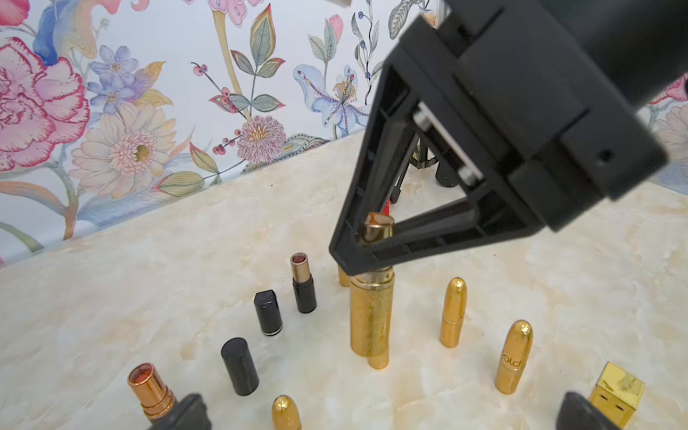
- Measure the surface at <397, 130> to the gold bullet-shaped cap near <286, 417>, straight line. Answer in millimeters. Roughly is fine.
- It's about 235 mm.
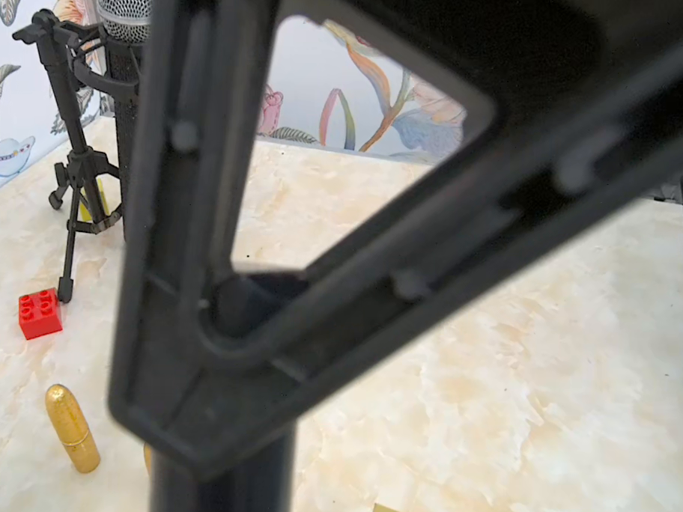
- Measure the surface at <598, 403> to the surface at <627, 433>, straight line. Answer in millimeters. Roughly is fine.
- It's about 24 mm.
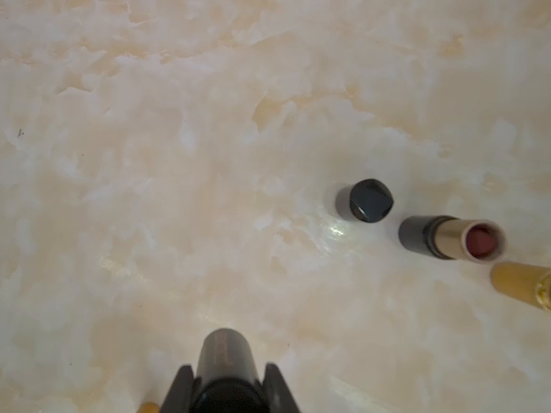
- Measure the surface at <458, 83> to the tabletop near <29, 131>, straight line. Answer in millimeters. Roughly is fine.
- It's about 288 mm.
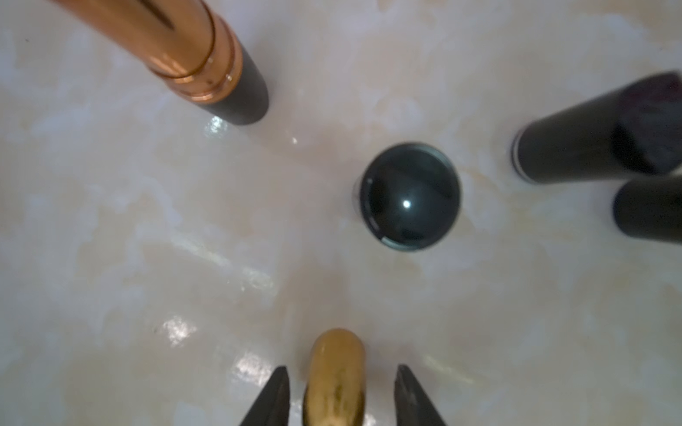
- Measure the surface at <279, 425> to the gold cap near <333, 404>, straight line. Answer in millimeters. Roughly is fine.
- It's about 17 mm.
